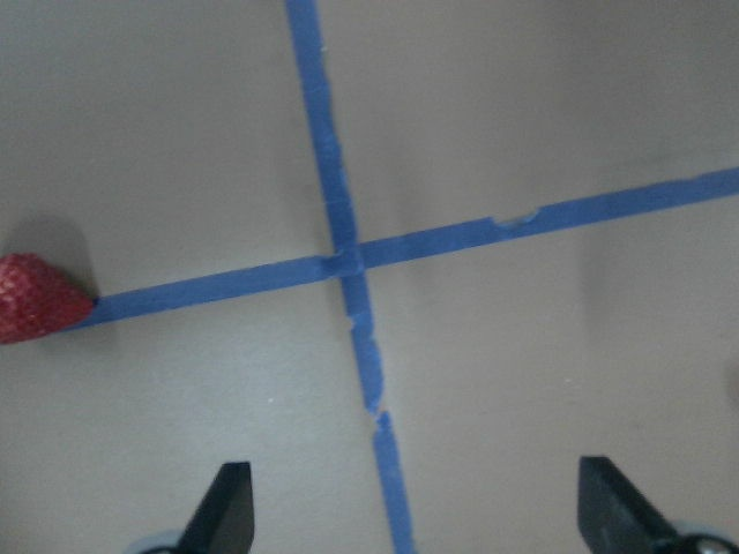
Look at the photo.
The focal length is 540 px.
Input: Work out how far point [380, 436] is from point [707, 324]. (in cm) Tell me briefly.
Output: About 13.6 centimeters.
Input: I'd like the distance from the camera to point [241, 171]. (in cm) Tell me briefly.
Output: Around 19.0 centimeters.
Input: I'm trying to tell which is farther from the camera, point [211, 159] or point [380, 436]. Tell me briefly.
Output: Probably point [380, 436].
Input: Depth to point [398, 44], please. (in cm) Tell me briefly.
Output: 18.0 centimeters from the camera.
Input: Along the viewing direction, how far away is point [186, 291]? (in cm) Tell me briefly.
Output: Looks like 20.0 centimeters.
